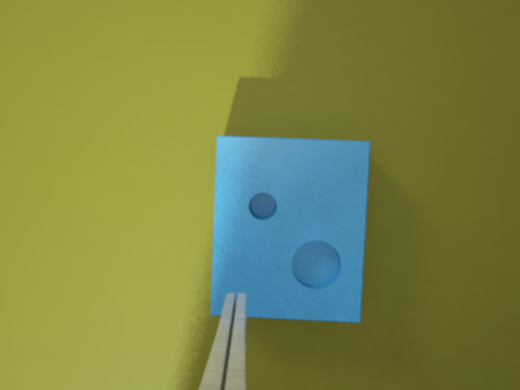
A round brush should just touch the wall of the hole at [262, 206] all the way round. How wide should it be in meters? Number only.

0.011

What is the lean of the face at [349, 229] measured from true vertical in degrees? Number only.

90

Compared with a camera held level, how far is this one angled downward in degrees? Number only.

87

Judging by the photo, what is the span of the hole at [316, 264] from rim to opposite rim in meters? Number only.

0.020

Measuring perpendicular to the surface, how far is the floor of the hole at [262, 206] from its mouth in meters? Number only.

0.014

